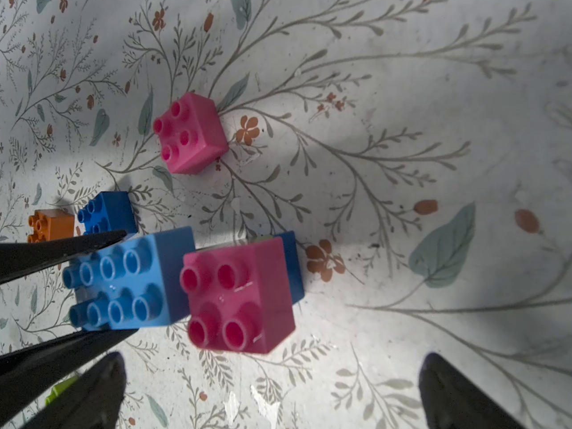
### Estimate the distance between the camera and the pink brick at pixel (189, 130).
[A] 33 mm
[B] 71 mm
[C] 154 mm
C

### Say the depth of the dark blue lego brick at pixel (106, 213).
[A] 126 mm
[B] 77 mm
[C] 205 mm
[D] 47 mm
C

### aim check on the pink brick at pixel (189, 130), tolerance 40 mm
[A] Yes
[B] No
B

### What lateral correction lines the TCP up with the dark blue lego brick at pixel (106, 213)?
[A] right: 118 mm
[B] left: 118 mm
B

